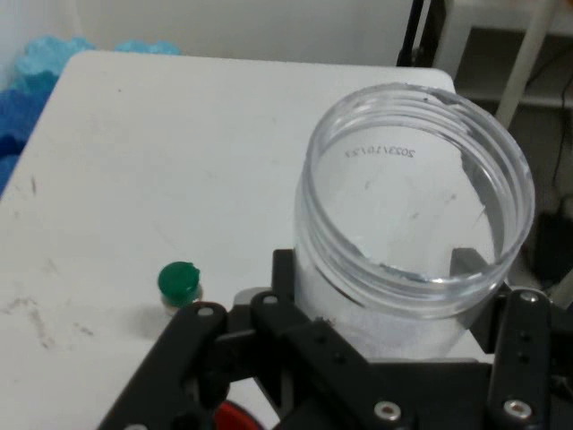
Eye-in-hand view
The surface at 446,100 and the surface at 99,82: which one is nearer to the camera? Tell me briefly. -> The surface at 446,100, I think.
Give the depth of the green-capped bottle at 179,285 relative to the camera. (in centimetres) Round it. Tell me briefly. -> Roughly 48 cm.
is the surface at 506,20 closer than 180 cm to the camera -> Yes
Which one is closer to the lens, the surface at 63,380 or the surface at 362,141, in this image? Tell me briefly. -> Going with the surface at 362,141.
